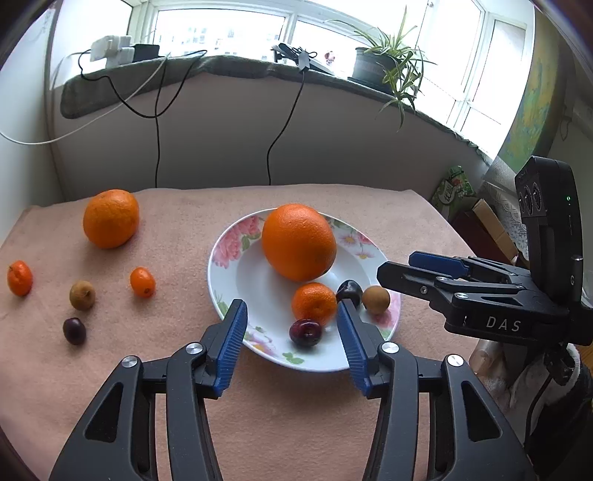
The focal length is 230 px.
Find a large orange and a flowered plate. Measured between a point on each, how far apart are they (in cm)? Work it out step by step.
Large orange: at (297, 238), depth ~ 18.3 cm
Flowered plate: at (239, 271), depth ~ 20.0 cm
Gap in the image plane ~ 5.9 cm
Depth gap = 20.0 - 18.3 = 1.7 cm
Straight-line distance = sqrt(gap in the image plane**2 + depth gap**2) = sqrt(5.9**2 + 1.7**2) = 6.1 cm
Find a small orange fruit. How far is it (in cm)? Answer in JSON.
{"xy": [314, 299], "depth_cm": 17.1}
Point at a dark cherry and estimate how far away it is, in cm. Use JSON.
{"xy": [305, 331], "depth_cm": 15.4}
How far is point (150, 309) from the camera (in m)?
0.17
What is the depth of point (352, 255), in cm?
24.3
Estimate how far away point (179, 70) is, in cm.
26.5
